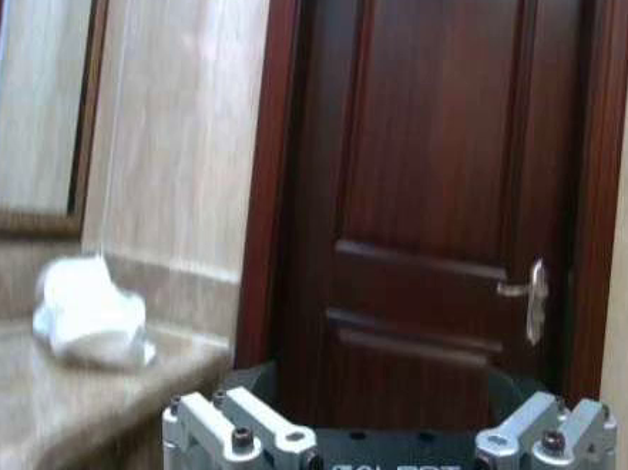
Set the gripper width for the crumpled white towel: how wide is it, in centimetres? Leave out the unit. -> 18.9
Camera-to-crumpled white towel range, in centimetres? Leave out the unit. -> 74.4
